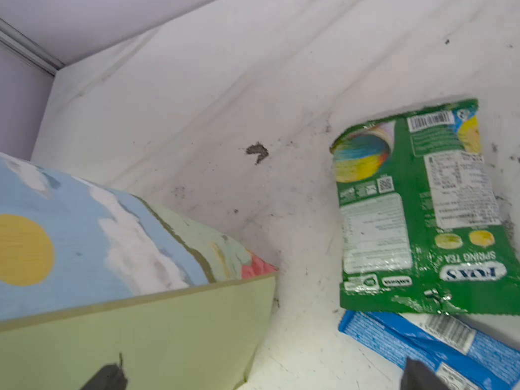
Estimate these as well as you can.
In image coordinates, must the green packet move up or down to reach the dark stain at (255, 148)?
Up.
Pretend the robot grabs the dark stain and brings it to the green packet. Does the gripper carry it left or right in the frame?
Right.
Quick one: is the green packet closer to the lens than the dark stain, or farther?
Closer.
